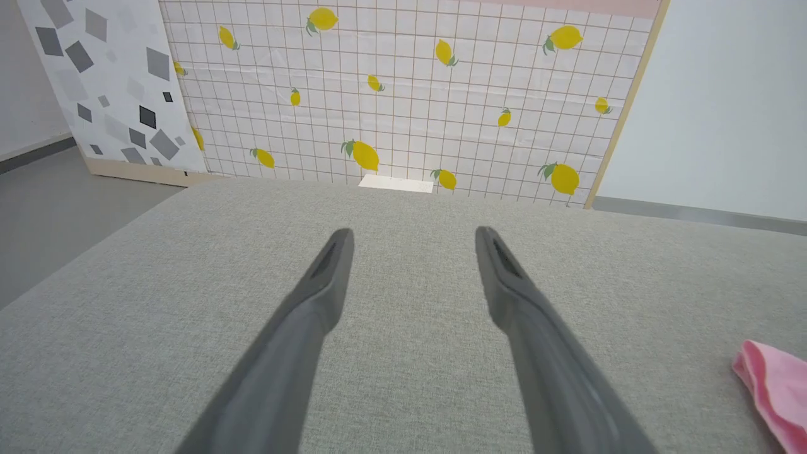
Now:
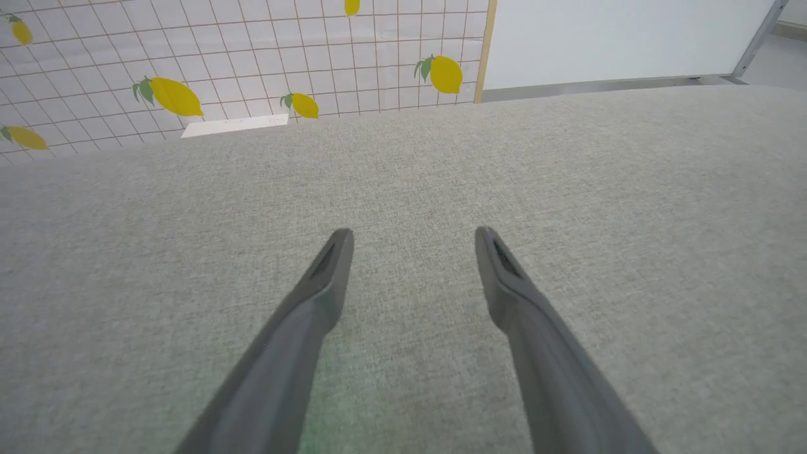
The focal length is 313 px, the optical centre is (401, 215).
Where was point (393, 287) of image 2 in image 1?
[541, 281]
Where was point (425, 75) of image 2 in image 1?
[546, 176]
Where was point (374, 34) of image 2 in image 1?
[514, 140]
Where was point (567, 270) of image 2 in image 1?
[626, 298]
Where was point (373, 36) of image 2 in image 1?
[513, 142]
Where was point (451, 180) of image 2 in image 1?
[571, 247]
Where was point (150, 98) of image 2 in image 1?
[349, 153]
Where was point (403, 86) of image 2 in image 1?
[526, 180]
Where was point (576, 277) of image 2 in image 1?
[630, 302]
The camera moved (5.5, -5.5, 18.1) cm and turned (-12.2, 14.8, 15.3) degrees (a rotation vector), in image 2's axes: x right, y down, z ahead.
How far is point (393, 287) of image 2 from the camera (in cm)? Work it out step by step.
Same point in image 1: (541, 281)
Lens distortion: small
Without the rotation = (541, 281) rotated by (12.2, -14.8, -15.3) degrees = (455, 186)
Parallax in y = 186 − 287 = -101 px
Pixels from centre = 186 − 215 = -29 px
Depth = (focal length × move down − pixels from centre × move ahead) / parallax = (313 × (-5.5) − (-29) × 18.1) / (-101) = (-1721.5 − (-524.9)) / (-101) = -1196.6 / (-101) = 11.8 cm
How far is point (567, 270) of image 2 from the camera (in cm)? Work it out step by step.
Same point in image 1: (626, 298)
Lens distortion: small
Without the rotation = (626, 298) rotated by (12.2, -14.8, -15.3) degrees = (522, 181)
Parallax in y = 181 − 270 = -89 px
Pixels from centre = 181 − 215 = -34 px
Depth = (focal length × move down − pixels from centre × move ahead) / parallax = (313 × (-5.5) − (-34) × 18.1) / (-89) = (-1721.5 − (-615.4)) / (-89) = -1106.1 / (-89) = 12.4 cm
